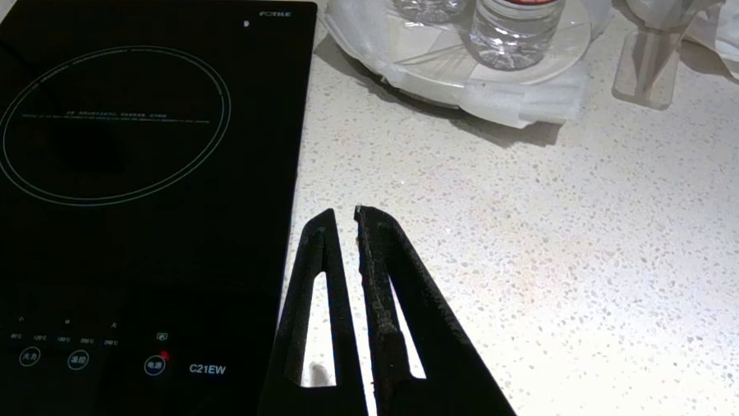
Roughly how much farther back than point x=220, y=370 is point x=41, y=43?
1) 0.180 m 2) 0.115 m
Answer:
1) 0.180 m
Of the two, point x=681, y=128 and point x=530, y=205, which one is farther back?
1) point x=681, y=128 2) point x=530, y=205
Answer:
1) point x=681, y=128
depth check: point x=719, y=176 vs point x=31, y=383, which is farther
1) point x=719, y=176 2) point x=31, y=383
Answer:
1) point x=719, y=176
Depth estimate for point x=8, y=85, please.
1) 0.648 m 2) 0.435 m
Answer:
2) 0.435 m
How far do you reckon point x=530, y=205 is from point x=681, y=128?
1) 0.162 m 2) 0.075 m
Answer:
1) 0.162 m
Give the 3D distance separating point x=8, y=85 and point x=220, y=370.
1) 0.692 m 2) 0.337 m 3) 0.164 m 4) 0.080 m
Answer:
2) 0.337 m
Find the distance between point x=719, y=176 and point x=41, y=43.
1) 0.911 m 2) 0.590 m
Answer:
2) 0.590 m
